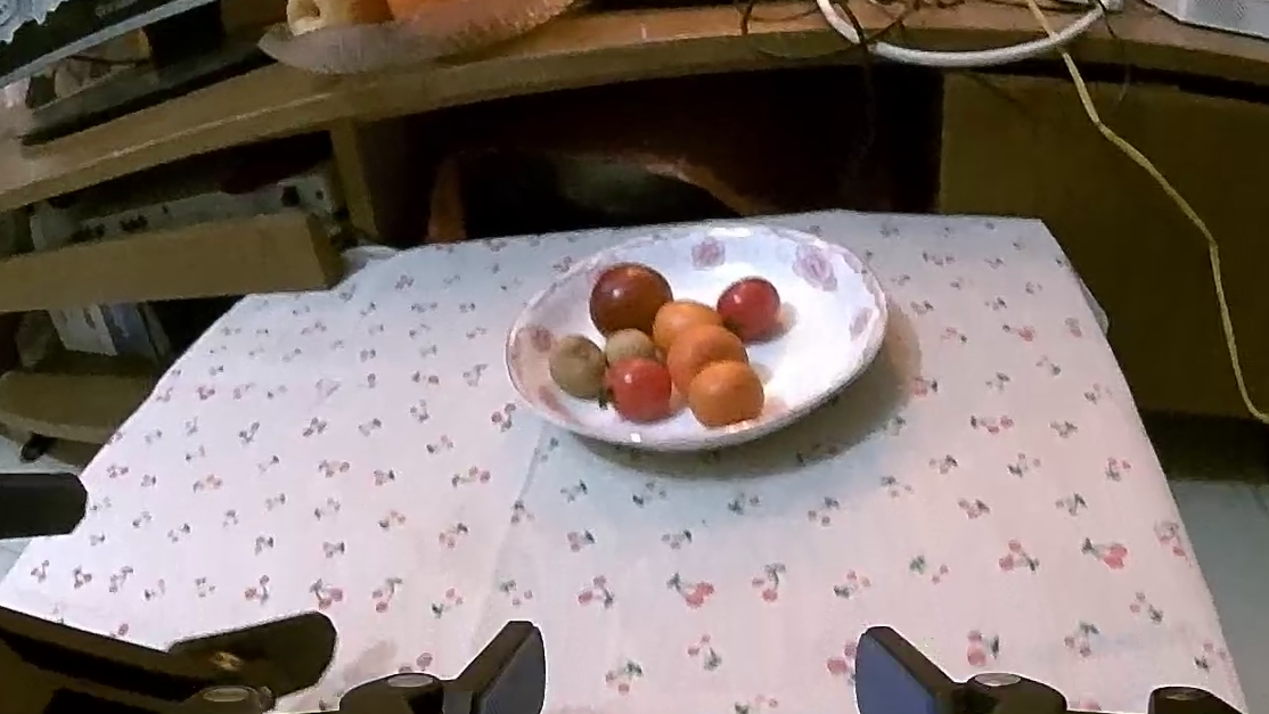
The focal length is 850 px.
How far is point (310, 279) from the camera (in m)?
0.473
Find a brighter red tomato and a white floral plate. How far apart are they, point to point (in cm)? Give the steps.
Brighter red tomato: at (637, 383), depth ≈ 32.3 cm
White floral plate: at (833, 306), depth ≈ 36.4 cm
Offset in the image plane ≈ 9.0 cm
Depth offset = 36.4 − 32.3 = 4.1 cm
Distance = √(offset in the image plane² + depth offset²) = √(9.0² + 4.1²) = 9.9 cm
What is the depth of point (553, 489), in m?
0.316
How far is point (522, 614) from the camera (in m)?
0.270
